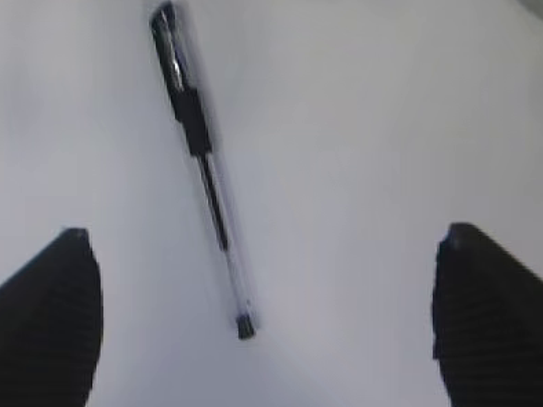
### How far away from the fingertips is the pen seen at [183, 95] (m)? Just the number.
0.191

